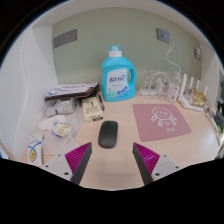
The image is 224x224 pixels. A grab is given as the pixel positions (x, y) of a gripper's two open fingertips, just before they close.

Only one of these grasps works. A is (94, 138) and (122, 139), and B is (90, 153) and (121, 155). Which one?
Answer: A

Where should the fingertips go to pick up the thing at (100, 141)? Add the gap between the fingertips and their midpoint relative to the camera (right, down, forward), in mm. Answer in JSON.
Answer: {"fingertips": [[97, 133], [120, 134]], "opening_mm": 79, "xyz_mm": [-11, 73, 283]}

